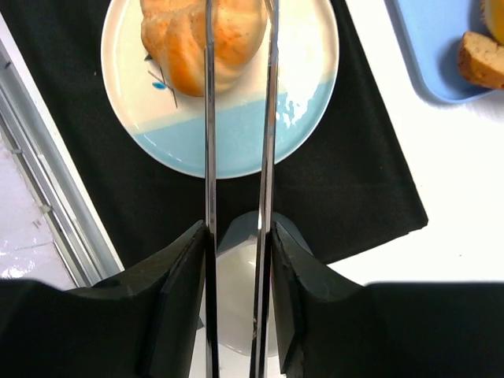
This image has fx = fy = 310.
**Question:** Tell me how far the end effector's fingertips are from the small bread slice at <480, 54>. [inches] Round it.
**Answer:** The small bread slice at <480, 54> is 10 in away.

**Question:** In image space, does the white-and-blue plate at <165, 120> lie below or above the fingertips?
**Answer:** The white-and-blue plate at <165, 120> appears above the fingertips in the image.

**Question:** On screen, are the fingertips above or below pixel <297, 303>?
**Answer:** In the image, the fingertips are above pixel <297, 303>.

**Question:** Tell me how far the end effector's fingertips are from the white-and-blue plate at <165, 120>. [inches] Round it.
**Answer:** The white-and-blue plate at <165, 120> is 7 in away.

